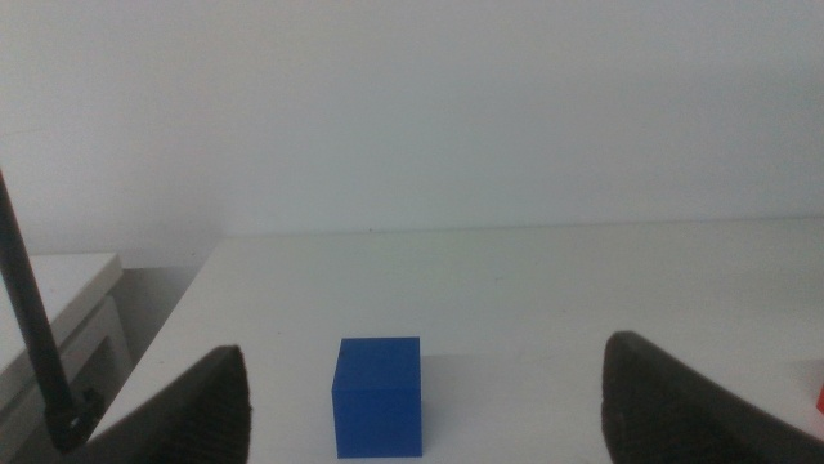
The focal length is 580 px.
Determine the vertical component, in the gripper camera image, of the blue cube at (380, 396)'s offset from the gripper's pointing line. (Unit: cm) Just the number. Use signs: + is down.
+12.7
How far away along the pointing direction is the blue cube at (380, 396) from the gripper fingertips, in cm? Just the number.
16.7
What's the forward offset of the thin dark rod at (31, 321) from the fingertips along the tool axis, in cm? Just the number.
25.8
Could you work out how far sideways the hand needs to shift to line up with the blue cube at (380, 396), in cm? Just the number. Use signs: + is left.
+2.1
